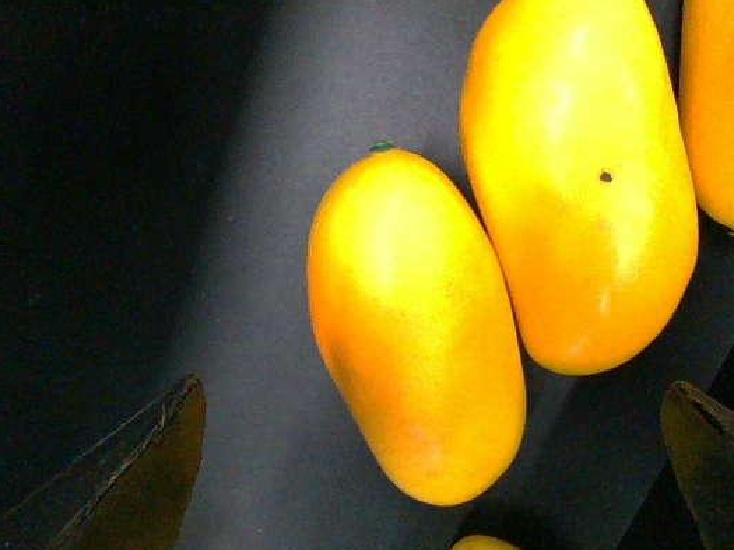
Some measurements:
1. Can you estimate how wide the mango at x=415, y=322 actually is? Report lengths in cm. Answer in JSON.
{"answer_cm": 5.6}
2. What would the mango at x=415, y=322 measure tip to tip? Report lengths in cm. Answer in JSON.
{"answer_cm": 10.6}
